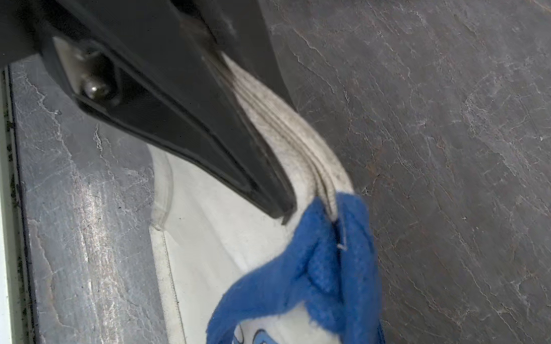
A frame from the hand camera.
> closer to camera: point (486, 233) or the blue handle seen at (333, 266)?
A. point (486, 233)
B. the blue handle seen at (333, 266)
B
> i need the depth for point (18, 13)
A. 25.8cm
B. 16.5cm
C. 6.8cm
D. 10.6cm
D
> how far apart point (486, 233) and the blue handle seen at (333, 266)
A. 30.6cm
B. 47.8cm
A
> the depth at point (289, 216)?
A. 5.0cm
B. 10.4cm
B
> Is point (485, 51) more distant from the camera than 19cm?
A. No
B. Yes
B
